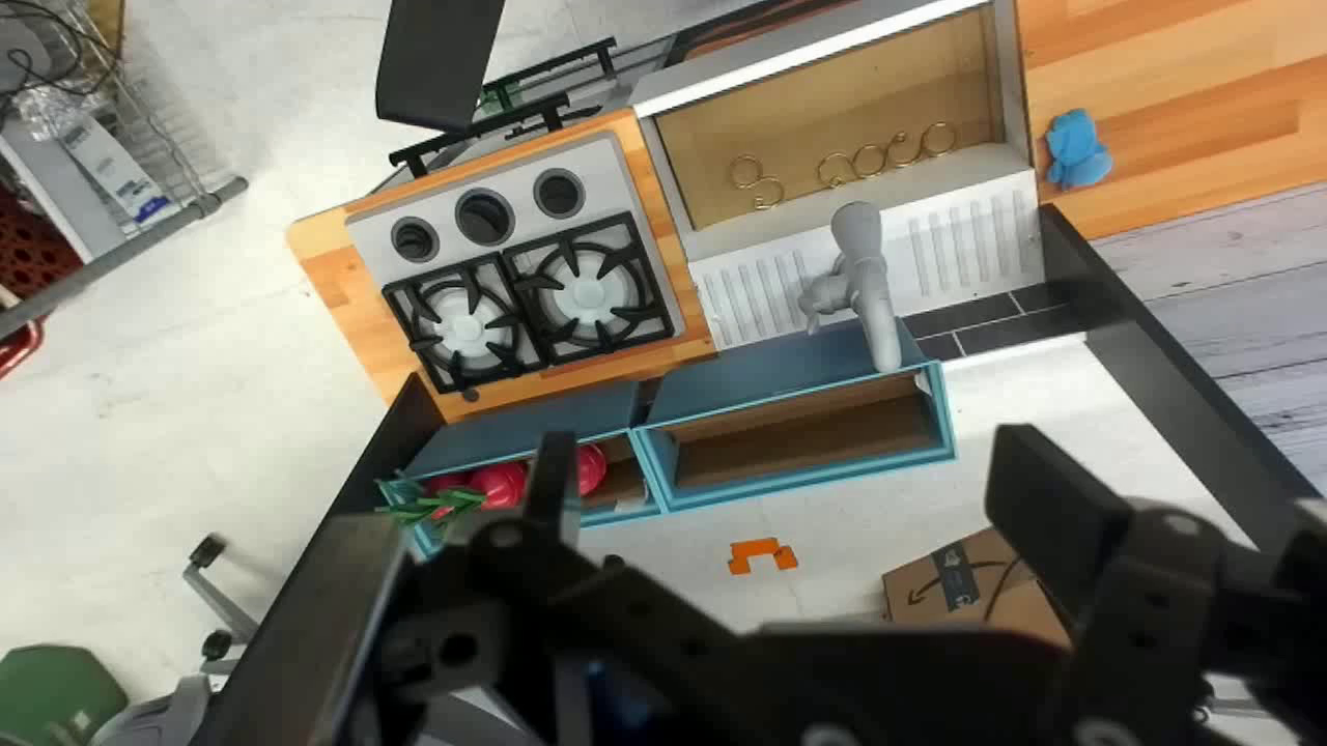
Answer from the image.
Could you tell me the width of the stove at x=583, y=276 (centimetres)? roughly 14.7cm
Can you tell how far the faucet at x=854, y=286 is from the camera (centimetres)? roughly 53.2cm
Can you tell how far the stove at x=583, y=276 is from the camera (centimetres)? roughly 79.1cm
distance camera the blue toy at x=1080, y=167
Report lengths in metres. roughly 0.648m
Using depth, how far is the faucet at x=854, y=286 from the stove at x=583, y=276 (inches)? roughly 13.4in
